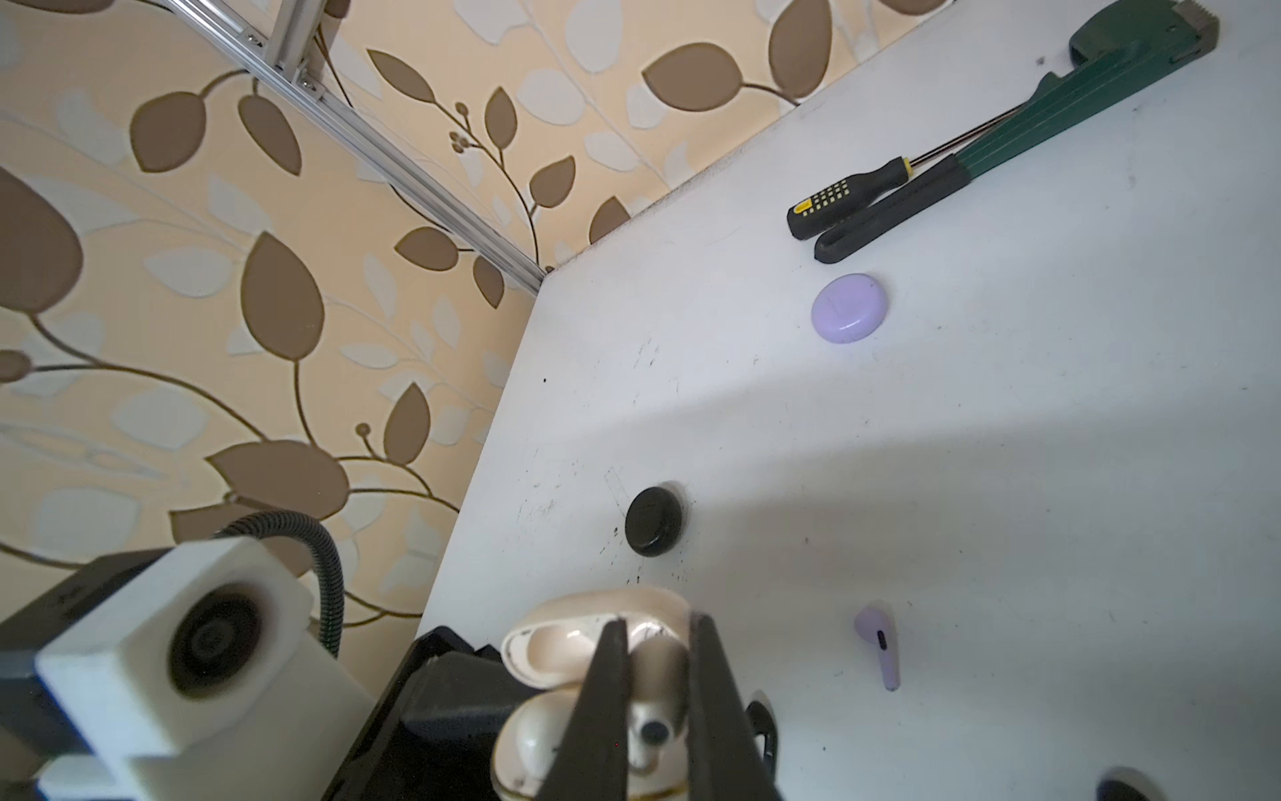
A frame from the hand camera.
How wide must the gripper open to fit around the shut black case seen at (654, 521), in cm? about 4.7 centimetres
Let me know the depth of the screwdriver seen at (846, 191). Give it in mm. about 352 millimetres
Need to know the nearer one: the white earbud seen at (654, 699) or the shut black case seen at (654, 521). the white earbud
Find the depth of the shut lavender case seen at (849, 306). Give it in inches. about 12.0 inches
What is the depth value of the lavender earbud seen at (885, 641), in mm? about 213 millimetres
